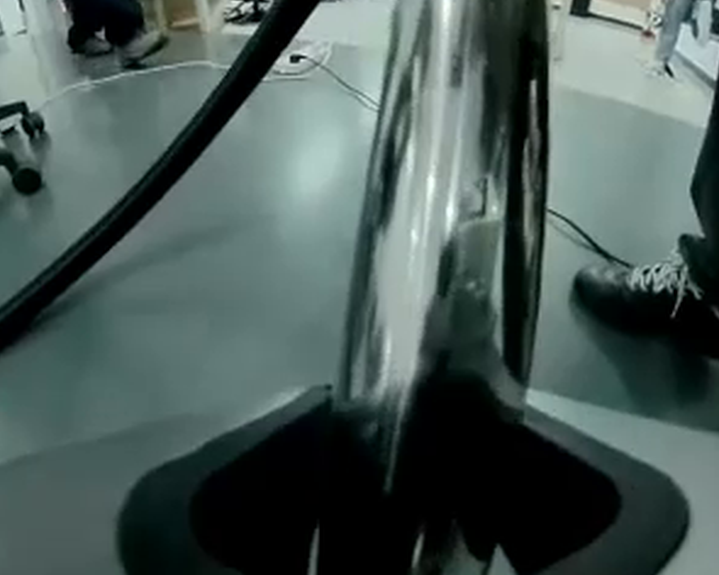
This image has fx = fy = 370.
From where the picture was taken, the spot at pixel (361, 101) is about 0.87 m away.
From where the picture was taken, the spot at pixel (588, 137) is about 0.82 m away.
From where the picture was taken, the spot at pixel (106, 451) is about 0.35 m away.
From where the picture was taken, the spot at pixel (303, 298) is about 0.48 m away.
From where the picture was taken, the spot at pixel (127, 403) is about 0.39 m away.
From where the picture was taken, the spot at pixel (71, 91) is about 1.04 m away.
